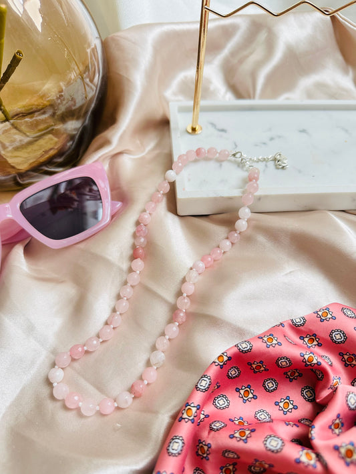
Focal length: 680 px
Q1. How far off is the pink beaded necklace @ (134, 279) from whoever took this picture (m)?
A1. 0.408

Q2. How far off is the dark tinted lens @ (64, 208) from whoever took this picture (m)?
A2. 0.438

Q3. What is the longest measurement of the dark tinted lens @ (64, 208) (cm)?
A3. 4.9

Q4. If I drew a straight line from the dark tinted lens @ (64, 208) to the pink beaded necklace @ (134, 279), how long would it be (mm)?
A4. 71

